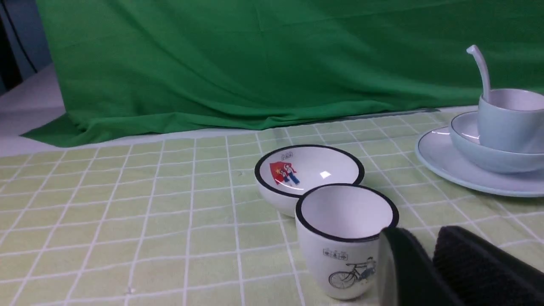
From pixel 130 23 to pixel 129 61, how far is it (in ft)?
0.186

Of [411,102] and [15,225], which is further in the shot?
[411,102]

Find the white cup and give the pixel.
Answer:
(344, 238)

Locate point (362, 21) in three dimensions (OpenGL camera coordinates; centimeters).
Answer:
(13.9, 21.1, -59.7)

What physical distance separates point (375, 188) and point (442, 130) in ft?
0.535

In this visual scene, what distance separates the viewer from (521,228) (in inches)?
15.18

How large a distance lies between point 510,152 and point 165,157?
1.406 ft

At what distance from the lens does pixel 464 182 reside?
0.425 metres

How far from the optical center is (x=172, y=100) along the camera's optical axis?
2.053 ft

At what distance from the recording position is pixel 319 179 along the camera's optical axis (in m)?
0.444

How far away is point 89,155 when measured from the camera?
0.563 m

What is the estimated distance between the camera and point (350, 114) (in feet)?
2.109

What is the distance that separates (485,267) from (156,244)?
33.8 centimetres

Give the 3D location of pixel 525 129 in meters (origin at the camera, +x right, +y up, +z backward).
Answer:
(0.281, 0.032, -0.430)

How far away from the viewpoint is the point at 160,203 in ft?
1.461

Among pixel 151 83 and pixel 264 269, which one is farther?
pixel 151 83

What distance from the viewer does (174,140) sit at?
0.595 meters

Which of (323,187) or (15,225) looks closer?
(323,187)
